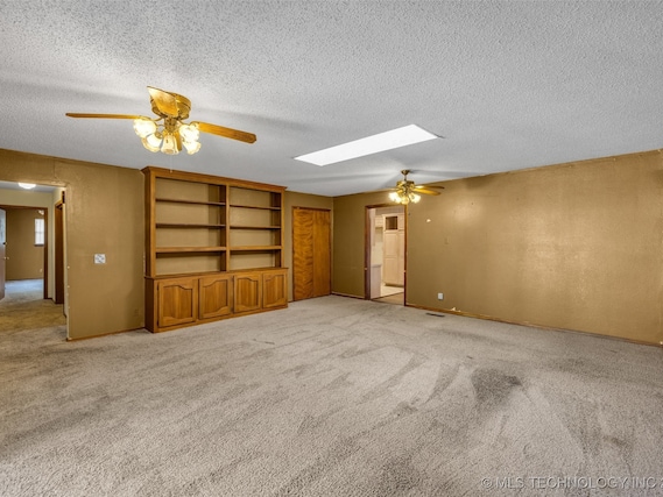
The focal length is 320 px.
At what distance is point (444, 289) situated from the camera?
19.8ft

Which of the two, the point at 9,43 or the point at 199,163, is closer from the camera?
the point at 9,43

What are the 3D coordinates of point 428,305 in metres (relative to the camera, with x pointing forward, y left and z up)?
(6.25, -1.85, -1.10)

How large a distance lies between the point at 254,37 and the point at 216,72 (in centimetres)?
48

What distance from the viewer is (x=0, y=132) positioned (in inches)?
124

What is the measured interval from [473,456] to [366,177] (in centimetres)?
438

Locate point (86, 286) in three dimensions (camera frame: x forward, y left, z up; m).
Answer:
(4.37, 3.43, -0.54)

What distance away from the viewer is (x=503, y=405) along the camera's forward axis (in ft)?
8.54

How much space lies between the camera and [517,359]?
3647mm

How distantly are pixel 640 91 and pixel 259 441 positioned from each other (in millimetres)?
3668

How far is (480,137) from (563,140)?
0.94m

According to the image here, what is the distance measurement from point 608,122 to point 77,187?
6.21 metres

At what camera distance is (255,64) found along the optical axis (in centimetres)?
200

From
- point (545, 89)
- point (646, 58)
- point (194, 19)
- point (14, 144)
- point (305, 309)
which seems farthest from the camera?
point (305, 309)

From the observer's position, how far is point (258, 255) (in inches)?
256

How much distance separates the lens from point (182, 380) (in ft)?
9.76

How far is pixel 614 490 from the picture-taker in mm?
1741

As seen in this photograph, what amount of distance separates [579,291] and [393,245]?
17.7 feet

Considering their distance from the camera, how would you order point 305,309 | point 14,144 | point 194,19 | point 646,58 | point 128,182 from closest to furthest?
point 194,19 → point 646,58 → point 14,144 → point 128,182 → point 305,309

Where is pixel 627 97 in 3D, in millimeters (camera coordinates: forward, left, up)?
(2528, -2256, 1157)

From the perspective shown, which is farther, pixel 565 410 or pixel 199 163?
pixel 199 163

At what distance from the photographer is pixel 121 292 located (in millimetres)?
4672

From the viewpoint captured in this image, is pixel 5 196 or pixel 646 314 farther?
pixel 5 196
